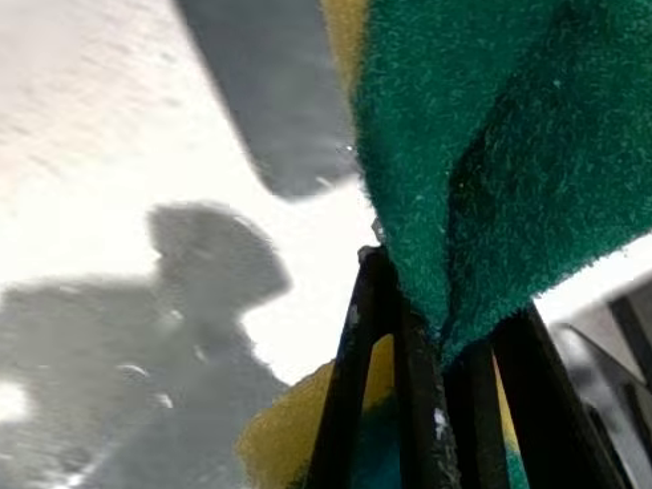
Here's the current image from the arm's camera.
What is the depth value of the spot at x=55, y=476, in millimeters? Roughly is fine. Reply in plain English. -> 349 mm from the camera.
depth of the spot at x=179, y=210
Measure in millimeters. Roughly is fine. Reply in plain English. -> 381 mm or so.
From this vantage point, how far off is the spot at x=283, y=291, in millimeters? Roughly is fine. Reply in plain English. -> Looks like 379 mm.
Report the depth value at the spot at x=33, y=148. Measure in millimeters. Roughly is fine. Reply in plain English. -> Roughly 374 mm.
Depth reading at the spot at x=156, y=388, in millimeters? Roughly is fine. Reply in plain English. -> Approximately 362 mm.
